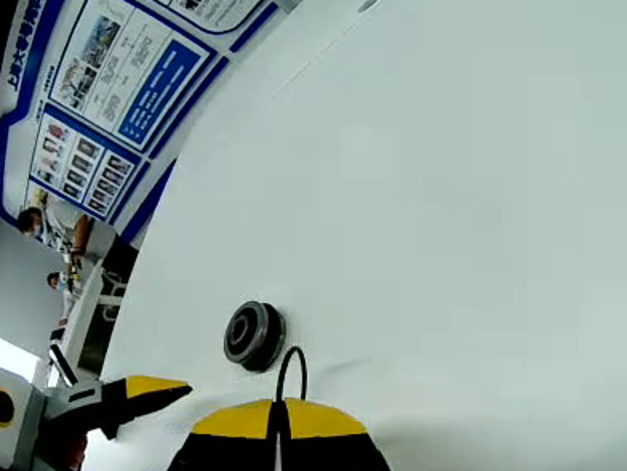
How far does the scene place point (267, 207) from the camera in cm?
30.8

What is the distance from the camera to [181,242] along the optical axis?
469 millimetres

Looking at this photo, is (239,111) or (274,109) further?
(239,111)

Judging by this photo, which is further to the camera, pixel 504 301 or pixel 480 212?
pixel 480 212

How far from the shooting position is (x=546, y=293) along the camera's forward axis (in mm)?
102

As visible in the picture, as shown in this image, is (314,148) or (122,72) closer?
(314,148)

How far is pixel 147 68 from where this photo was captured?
2.02 metres

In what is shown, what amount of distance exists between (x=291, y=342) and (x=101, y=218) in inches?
150.31

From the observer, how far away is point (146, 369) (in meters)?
0.34

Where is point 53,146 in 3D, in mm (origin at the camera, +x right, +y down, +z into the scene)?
(-2425, -866, 2429)

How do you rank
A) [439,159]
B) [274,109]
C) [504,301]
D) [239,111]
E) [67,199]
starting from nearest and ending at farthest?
1. [504,301]
2. [439,159]
3. [274,109]
4. [239,111]
5. [67,199]

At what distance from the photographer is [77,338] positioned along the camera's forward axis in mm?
1621

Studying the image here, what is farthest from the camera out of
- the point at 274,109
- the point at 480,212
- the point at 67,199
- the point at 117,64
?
the point at 67,199

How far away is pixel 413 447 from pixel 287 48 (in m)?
0.69

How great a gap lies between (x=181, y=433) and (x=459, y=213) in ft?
0.84

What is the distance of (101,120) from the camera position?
230.9 centimetres

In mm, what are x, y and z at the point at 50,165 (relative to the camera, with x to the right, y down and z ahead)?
(-2610, -723, 2595)

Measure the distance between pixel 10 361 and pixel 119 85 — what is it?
3.56m

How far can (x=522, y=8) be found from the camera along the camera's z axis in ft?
0.55

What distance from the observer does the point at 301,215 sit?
25.5cm

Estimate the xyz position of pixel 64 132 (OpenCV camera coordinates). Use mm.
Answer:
(-2200, -952, 2336)

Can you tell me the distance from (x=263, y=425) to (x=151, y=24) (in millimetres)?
2468

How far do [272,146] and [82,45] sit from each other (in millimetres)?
2506
